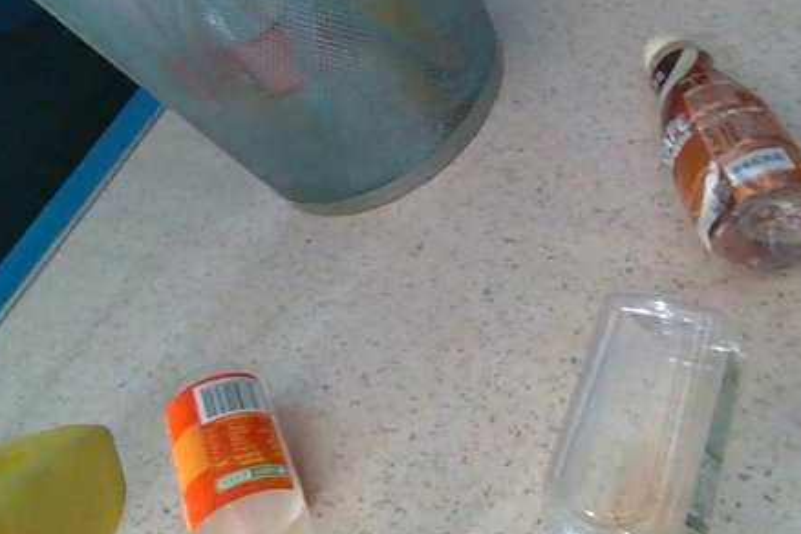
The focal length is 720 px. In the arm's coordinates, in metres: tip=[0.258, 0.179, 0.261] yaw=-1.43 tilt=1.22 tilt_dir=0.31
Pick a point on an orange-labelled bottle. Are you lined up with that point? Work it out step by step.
Orange-labelled bottle: at (240, 472)
Going straight down, the gripper lands: below the image
Error right in the image ≈ -0.212 m
Error up in the image ≈ 0.096 m
Image right, in the arm's axes = (cos(yaw), sin(yaw)) = (cos(-1.43), sin(-1.43)) = (0.140, -0.990)
Image up, in the arm's axes = (-sin(yaw), cos(yaw)) = (0.990, 0.140)
Move = error right · image right + error up · image up = -0.212 · (0.140, -0.990) + 0.096 · (0.990, 0.140) = (0.065, 0.223) m
Target = tip + move = (0.258, 0.179) + (0.065, 0.223) = (0.323, 0.402) m
Distance to move = √(0.065² + 0.223²) = 0.232 m
Lined up (within 0.02 m)? 0.232 ≥ 0.02, so no
